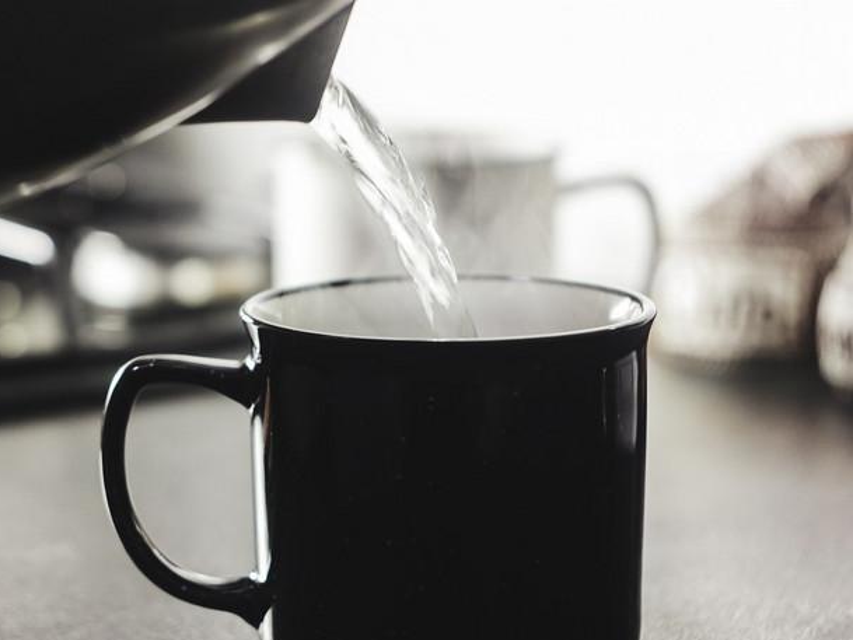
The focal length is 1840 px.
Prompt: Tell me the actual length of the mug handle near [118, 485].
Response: 5.5 centimeters.

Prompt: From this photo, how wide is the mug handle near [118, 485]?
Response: 3.9 centimeters.

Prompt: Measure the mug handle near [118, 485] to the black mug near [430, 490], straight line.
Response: 7.3 centimeters.

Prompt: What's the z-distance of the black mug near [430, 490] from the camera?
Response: 37.9 centimeters.

